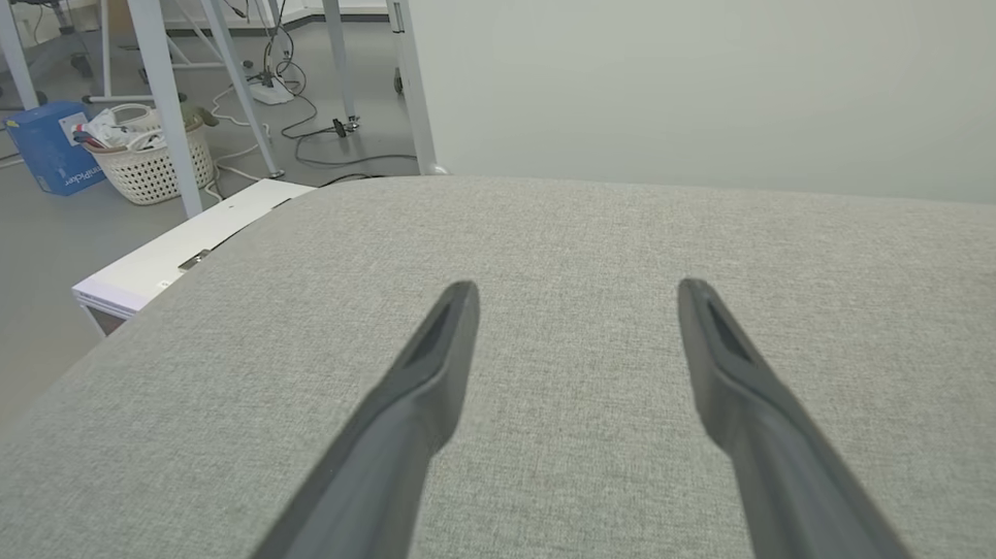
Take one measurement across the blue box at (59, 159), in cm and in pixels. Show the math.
Physical size ~ 21.2 cm
Edges: (41, 105), (71, 194)
Size in pixels = sqrt((71 - 41)**2 + (194 - 105)**2) = 94 px
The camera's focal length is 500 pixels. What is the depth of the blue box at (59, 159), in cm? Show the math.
Distance = focal length * physical size / size in pixels = 500 * 21.2 / 94 = 112.8 cm
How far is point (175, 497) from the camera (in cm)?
19.3
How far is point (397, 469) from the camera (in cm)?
6.8
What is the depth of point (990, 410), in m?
0.207
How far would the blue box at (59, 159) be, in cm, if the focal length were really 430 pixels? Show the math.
Distance = focal length * physical size / size in pixels = 430 * 21.2 / 94 = 97.0 cm
